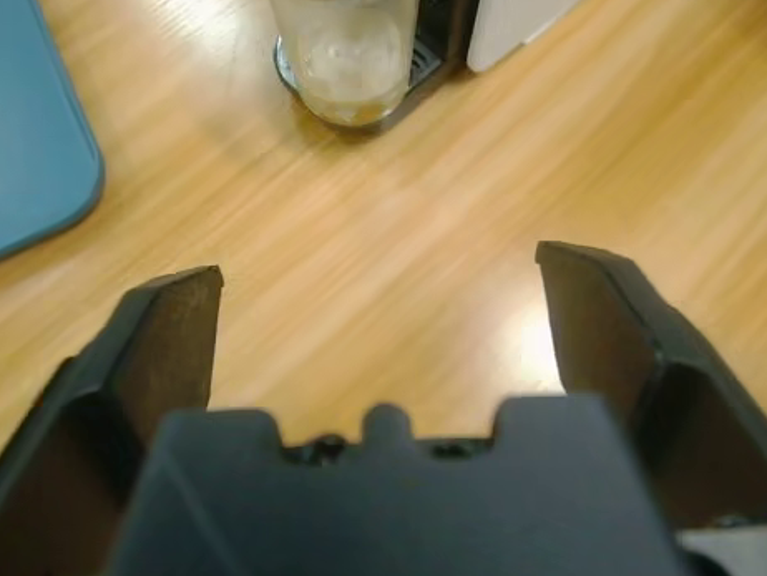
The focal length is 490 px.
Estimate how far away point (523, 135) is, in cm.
29.9
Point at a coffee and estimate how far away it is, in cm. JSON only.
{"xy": [349, 70], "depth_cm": 23.7}
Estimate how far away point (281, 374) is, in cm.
26.2
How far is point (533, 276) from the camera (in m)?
0.28
